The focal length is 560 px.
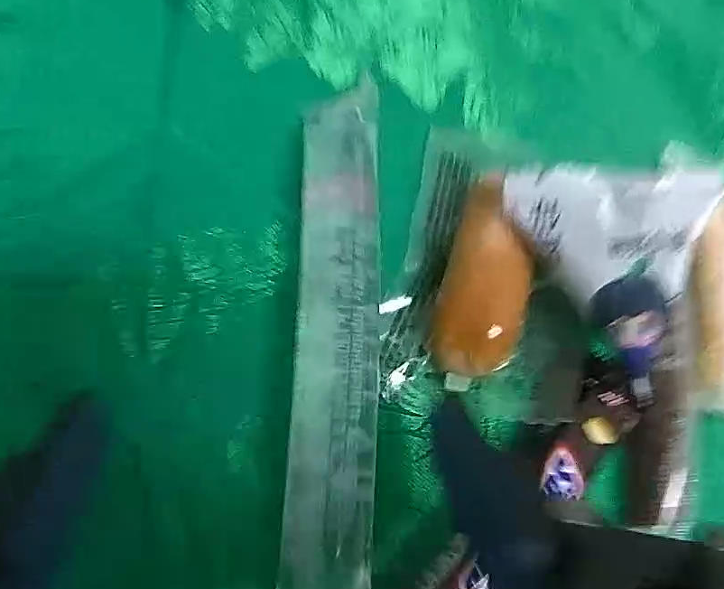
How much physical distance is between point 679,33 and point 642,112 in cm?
9.6

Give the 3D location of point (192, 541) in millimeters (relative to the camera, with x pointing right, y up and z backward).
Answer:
(-37, -59, -118)

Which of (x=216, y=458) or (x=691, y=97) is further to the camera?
(x=691, y=97)

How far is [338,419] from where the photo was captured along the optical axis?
121 millimetres

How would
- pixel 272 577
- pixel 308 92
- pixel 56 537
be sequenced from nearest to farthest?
pixel 56 537 < pixel 272 577 < pixel 308 92

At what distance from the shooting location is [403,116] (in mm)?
177

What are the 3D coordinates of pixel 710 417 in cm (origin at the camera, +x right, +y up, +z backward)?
(12.3, -4.4, -16.3)

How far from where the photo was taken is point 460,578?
124mm

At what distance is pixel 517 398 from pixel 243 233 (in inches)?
3.46

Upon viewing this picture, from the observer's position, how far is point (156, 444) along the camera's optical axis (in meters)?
0.124

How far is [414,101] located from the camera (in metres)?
0.181

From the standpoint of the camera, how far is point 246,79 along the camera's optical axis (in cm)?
16.9

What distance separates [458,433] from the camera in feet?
0.328

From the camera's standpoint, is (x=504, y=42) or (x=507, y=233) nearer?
(x=507, y=233)

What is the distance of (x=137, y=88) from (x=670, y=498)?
0.676 feet

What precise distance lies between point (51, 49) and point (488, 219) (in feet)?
0.510

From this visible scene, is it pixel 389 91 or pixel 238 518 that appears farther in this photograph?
pixel 389 91

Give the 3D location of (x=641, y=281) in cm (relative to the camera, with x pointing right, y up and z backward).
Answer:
(6.9, 0.2, -12.4)

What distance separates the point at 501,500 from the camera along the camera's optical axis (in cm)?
8.3

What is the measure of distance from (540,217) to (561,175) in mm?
15

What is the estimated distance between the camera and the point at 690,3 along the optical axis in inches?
10.70

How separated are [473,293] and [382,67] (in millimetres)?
93

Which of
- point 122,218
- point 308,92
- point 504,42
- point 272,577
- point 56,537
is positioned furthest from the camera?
point 504,42
